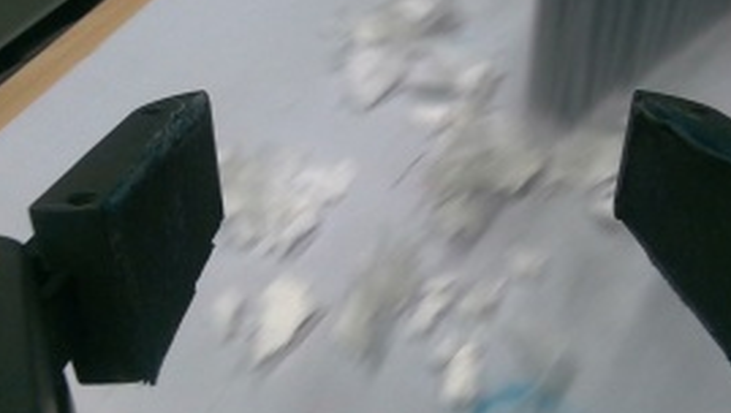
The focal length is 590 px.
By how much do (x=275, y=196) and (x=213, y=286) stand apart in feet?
0.167

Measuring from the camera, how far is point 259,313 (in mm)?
248

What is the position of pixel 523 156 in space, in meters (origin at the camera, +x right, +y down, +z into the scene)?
(0.068, -0.022, 0.252)

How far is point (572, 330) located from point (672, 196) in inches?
4.84

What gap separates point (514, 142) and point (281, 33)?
18.3 cm

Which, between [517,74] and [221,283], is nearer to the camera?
[221,283]

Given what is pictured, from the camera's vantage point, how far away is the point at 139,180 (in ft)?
0.267

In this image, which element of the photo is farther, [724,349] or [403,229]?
[403,229]

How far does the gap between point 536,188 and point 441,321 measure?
2.70 inches

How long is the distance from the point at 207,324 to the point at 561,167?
0.162 m

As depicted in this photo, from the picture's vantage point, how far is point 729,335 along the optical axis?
0.082 m

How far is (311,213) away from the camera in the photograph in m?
0.272

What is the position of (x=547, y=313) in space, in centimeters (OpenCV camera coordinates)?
(6.5, 3.8, 21.0)

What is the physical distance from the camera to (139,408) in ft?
0.785

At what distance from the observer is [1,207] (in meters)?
0.349

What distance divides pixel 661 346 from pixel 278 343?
0.455 ft

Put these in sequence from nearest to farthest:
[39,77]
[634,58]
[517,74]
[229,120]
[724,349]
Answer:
1. [724,349]
2. [634,58]
3. [517,74]
4. [229,120]
5. [39,77]

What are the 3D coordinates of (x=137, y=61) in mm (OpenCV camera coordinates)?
(-156, -100, 403)

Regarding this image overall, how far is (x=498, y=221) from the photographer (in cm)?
23.8

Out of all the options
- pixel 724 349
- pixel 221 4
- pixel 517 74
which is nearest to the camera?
pixel 724 349

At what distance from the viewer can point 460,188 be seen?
253 millimetres

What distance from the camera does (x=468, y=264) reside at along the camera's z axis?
230 millimetres
